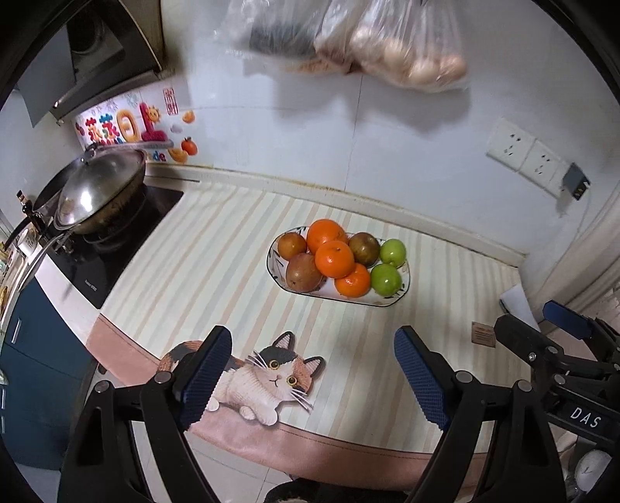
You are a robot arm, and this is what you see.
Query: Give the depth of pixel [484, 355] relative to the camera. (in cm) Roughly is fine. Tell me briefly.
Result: 36 centimetres.
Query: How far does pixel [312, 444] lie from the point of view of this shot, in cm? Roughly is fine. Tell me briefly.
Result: Pixel [312, 444] sits about 28 centimetres away.
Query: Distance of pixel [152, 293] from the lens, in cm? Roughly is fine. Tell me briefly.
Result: Roughly 41 centimetres from the viewpoint.
